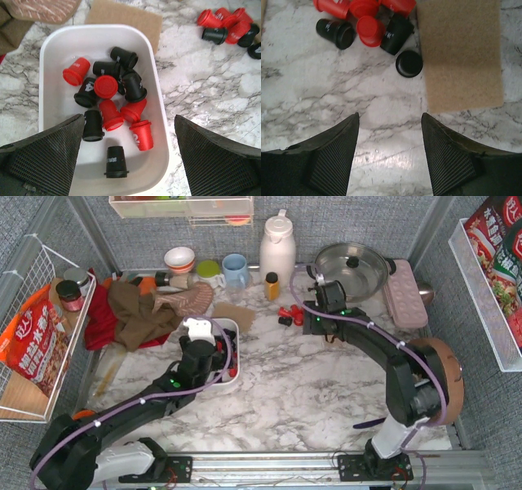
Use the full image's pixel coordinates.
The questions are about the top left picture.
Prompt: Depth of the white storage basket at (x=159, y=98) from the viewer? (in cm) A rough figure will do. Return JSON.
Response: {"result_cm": 22}

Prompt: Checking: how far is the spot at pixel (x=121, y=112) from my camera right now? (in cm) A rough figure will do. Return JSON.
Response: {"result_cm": 25}

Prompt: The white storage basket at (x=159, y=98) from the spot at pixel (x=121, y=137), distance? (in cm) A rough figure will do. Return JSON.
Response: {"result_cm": 9}

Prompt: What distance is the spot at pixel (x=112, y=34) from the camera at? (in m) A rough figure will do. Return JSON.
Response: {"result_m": 0.26}

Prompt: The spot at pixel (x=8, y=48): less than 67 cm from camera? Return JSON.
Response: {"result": true}

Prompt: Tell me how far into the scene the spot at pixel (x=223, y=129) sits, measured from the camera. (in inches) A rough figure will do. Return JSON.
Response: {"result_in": 12}

